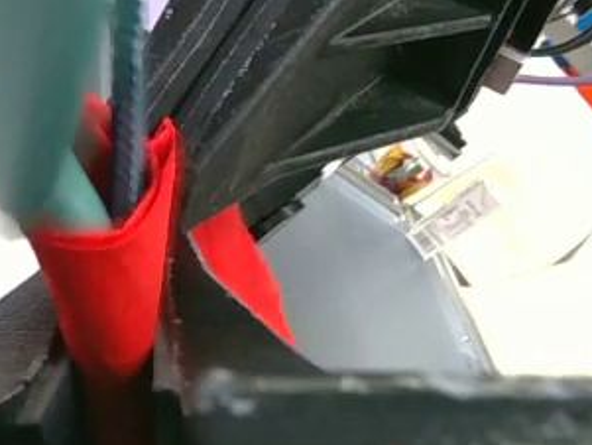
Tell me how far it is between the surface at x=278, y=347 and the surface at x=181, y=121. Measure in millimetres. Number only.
42
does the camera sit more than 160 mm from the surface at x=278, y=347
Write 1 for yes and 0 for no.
0
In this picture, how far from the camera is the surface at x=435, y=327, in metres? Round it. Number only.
0.95
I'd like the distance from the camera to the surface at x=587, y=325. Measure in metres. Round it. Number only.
2.55
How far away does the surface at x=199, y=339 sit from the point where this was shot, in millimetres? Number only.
84
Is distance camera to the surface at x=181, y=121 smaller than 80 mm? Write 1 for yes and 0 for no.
0
